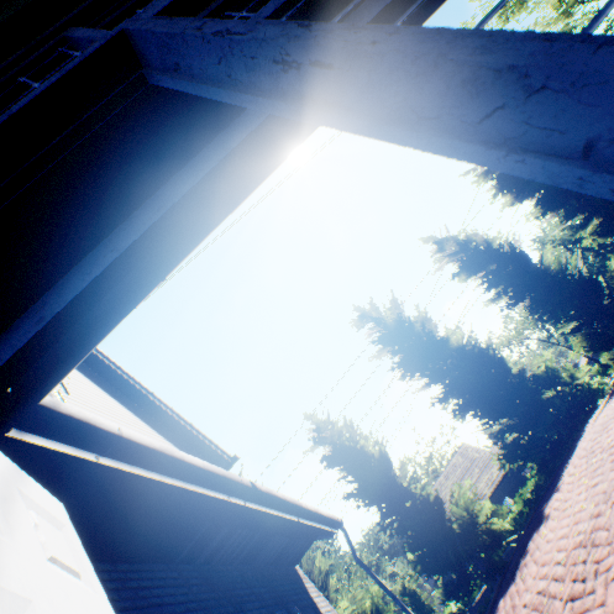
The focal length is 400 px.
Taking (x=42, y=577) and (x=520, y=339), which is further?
(x=520, y=339)

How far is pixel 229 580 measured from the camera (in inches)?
237

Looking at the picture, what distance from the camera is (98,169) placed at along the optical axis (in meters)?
2.47

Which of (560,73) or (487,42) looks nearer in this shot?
(560,73)

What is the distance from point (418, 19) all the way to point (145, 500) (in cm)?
542

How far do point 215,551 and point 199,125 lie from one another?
592 centimetres

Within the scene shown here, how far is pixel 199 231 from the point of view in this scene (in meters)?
2.89

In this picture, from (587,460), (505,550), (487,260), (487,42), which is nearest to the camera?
(487,42)

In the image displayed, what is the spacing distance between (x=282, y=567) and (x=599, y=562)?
259 inches

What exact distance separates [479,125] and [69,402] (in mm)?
8338

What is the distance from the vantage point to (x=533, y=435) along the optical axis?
50.2ft

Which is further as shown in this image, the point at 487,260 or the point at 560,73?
the point at 487,260

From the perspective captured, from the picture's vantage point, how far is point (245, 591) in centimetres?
612

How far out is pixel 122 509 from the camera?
404 cm

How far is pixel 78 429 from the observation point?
9.54 feet

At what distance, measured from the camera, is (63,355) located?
8.44 ft

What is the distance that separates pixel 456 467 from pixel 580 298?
83.3ft

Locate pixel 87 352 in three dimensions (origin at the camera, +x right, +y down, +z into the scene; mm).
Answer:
(-1508, 315, 2684)

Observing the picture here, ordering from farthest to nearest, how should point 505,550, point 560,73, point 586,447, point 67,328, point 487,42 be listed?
1. point 505,550
2. point 586,447
3. point 67,328
4. point 487,42
5. point 560,73

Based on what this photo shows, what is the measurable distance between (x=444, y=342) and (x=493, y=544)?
7.37 metres

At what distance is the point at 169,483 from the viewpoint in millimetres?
3991

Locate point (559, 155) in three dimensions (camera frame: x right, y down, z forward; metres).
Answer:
(0.34, -0.21, 0.55)

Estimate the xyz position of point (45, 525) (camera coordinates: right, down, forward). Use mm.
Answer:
(-948, 791, 1409)
